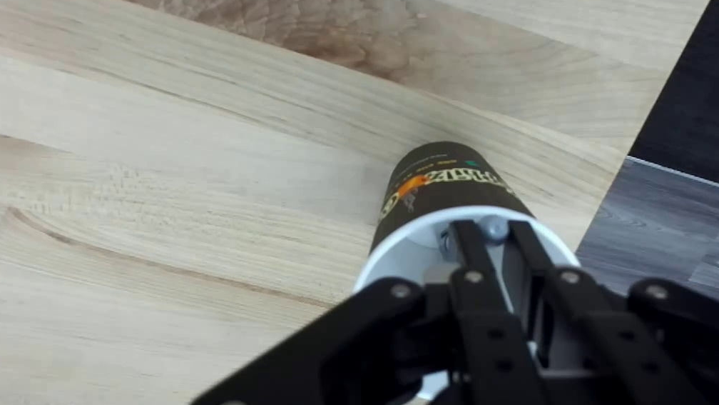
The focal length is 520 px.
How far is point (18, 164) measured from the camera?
0.957 ft

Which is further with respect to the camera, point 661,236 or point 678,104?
point 661,236

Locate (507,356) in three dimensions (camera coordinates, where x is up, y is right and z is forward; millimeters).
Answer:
(-27, 26, 90)

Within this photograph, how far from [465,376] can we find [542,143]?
0.688 ft

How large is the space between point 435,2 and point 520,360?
0.650ft

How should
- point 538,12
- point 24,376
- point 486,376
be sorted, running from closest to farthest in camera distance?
1. point 486,376
2. point 538,12
3. point 24,376

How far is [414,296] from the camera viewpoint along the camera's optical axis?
11.7 centimetres

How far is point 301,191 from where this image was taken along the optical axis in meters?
0.292

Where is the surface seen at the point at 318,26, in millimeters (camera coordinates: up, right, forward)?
(84, -19, 253)

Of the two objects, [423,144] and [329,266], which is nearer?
[423,144]

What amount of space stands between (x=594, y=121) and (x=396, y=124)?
4.09 inches

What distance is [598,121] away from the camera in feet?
0.872

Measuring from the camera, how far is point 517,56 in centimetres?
25.4

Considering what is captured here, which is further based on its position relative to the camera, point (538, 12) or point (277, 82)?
point (277, 82)

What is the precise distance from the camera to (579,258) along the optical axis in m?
1.309

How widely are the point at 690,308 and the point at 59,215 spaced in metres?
0.308

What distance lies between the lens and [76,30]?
25.9 centimetres

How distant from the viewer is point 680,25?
0.243 m

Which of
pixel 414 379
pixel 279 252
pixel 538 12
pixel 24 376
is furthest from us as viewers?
pixel 24 376

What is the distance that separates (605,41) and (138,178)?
252mm

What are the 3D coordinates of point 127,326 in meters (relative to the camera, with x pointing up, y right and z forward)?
(-0.077, -0.143, 0.337)

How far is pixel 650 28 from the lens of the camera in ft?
0.802

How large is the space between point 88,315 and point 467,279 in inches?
11.37
